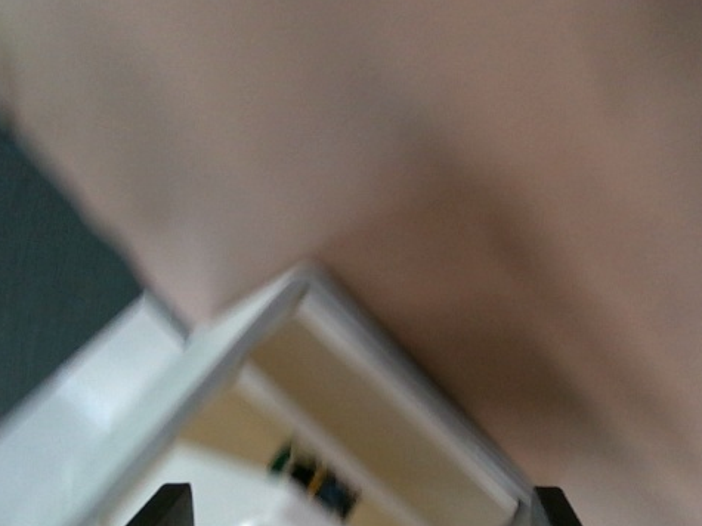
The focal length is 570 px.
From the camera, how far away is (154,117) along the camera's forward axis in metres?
0.405

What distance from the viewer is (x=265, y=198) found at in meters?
0.388

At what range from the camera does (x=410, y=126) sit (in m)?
0.252

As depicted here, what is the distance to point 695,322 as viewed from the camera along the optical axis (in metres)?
0.223

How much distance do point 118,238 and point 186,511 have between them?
0.597m

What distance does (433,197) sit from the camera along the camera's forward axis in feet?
0.906

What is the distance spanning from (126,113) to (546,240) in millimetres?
323

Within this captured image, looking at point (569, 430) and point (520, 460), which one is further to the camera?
point (520, 460)

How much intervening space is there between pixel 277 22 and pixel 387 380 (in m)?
0.259

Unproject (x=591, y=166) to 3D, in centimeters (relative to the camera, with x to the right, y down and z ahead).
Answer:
(8.8, -3.5, 20.5)

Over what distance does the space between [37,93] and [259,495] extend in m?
0.409

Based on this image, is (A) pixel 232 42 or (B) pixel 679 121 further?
(A) pixel 232 42

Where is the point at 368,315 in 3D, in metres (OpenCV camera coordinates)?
(0.013, 0.038, 0.415)

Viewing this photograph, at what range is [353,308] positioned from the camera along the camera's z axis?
42.3 cm

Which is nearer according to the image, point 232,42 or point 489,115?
point 489,115

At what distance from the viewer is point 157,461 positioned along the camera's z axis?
1.120 feet

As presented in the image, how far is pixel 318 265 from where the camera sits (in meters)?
0.410

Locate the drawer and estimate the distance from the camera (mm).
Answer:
[364,339], 420 mm
